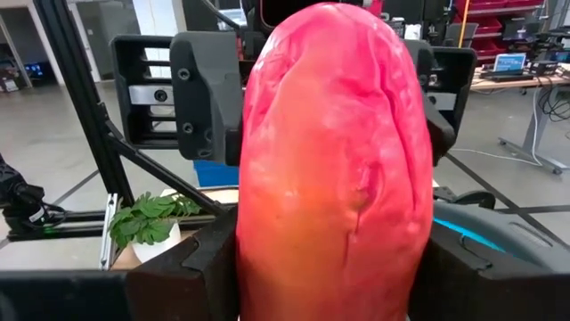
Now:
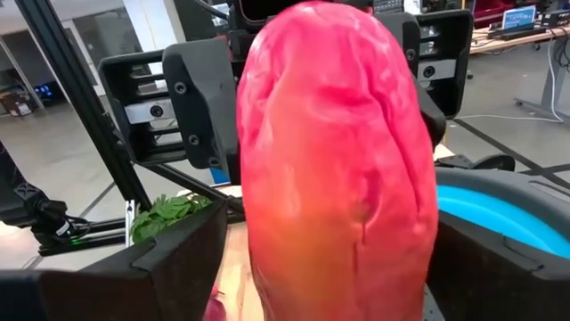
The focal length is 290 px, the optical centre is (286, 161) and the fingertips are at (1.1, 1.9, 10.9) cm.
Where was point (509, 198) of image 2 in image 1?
[489, 235]
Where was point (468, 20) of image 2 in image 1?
[472, 59]
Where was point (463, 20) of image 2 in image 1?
[467, 58]
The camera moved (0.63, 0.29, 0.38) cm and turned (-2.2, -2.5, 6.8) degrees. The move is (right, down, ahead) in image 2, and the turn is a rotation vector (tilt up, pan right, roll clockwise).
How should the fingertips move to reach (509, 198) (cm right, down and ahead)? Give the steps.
Same point in image 1: (489, 235)
Lens distortion: small
Without the rotation = (489, 235) rotated by (2.2, 2.5, -6.8) degrees = (514, 200)
Disparity in x = 514 - 509 = 5 px, too small to triangulate
Depth by eye: about 24.4 cm
Right of the camera: about 19.1 cm
Down from the camera: about 3.1 cm
From the fingertips = (right, down, depth) - fingertips = (19.1, 3.1, 24.4) - (1.1, 1.9, 10.9) = (18.0, 1.2, 13.5) cm
Between the fingers? no
